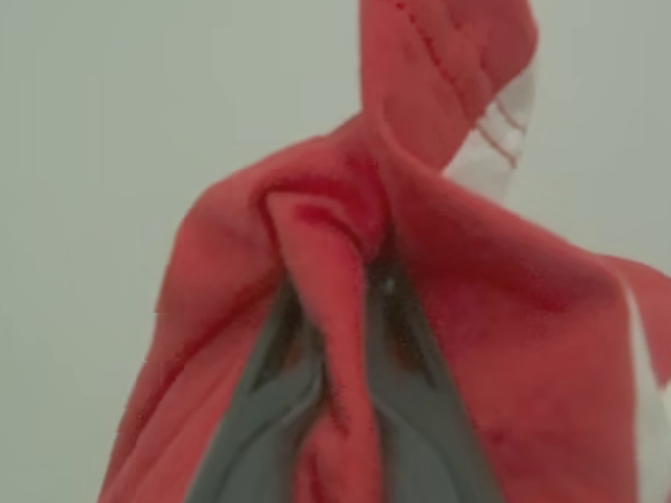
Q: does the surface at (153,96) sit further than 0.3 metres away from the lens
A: yes
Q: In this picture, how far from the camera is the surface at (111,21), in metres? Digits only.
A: 0.427
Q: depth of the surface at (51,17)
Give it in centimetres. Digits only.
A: 41.7
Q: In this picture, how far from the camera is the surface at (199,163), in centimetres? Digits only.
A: 42.6
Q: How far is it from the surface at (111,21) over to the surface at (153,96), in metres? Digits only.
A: 0.051
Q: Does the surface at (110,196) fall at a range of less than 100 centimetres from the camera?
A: yes
